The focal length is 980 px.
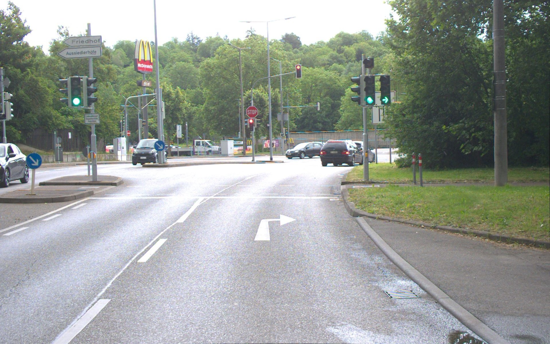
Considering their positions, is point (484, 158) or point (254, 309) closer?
point (254, 309)

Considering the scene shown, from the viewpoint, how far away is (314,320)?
29.3ft

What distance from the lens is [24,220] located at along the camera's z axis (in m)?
19.7

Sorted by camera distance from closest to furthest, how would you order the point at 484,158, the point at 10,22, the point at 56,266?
the point at 56,266 → the point at 484,158 → the point at 10,22

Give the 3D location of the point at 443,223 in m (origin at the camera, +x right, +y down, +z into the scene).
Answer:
(2.86, 0.91, 16.53)

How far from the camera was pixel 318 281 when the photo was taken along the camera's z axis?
1148 cm

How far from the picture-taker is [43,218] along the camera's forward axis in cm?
1990

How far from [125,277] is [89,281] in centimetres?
50

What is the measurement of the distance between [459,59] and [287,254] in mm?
25896

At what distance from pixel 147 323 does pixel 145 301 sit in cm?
128

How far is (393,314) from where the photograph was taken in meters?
9.33

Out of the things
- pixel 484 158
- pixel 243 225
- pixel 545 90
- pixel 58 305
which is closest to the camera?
pixel 58 305

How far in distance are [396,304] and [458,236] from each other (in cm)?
574

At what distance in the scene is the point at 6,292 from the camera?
10.4m

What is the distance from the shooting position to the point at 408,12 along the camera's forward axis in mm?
36182

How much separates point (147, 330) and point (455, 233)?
8369 mm

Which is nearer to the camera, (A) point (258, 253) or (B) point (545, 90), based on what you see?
(A) point (258, 253)

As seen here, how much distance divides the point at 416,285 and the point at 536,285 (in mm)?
1288

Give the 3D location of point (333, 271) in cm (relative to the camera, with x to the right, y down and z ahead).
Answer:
(76, 128, 1235)

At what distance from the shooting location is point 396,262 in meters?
12.9

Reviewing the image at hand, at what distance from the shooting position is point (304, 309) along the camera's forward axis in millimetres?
9583

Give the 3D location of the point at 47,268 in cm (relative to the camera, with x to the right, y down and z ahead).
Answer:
(-285, 125, 1238)

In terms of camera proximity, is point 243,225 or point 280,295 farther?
point 243,225
